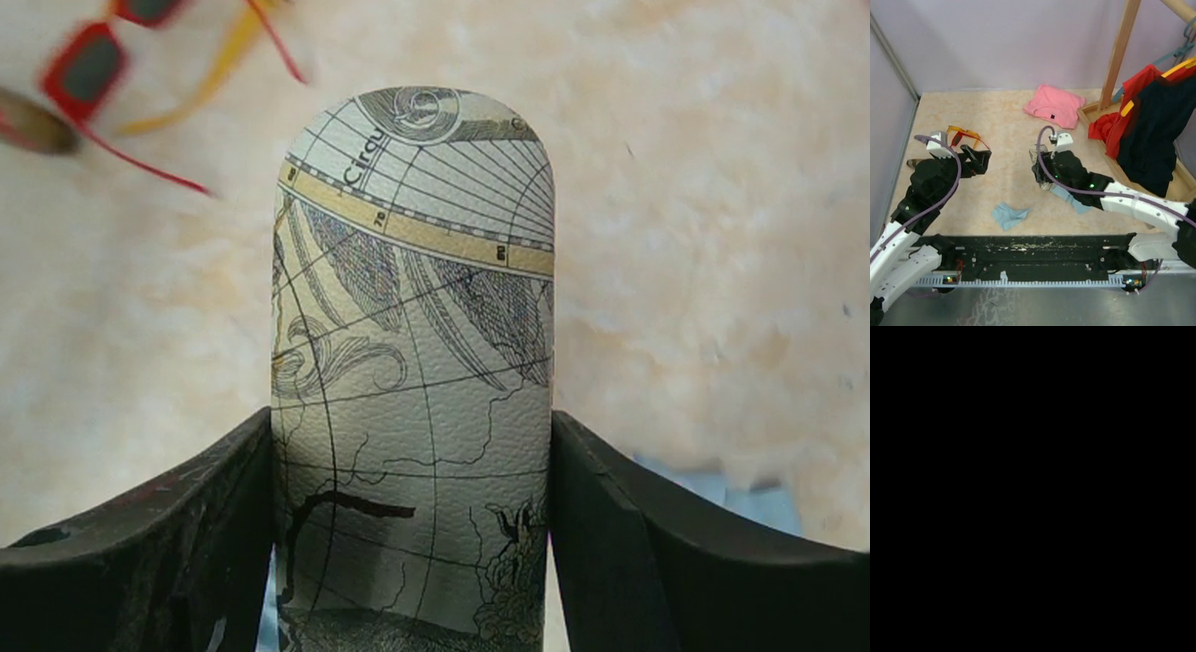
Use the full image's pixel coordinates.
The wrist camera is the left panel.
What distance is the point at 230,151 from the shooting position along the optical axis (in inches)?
16.08

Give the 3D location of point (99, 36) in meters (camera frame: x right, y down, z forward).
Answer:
(-0.238, -0.206, 0.427)

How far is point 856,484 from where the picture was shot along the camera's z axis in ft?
0.853

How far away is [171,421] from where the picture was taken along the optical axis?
368mm

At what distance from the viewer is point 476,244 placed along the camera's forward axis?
114 mm

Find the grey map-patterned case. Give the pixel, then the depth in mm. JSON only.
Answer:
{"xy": [413, 351], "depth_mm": 112}

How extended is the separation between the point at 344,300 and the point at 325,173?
26 mm

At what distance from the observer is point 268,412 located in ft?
0.446

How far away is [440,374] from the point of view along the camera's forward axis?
112mm

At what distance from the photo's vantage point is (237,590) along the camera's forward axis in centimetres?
10.2

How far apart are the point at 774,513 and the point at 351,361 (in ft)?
0.755

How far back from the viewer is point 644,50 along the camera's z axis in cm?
34.1

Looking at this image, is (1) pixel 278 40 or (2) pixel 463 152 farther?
(1) pixel 278 40

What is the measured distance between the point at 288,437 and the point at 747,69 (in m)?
0.324

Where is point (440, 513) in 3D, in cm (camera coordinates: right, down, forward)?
(0.1, 3.5, 11.2)

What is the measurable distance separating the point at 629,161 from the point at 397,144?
0.245 meters

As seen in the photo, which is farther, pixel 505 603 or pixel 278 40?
pixel 278 40
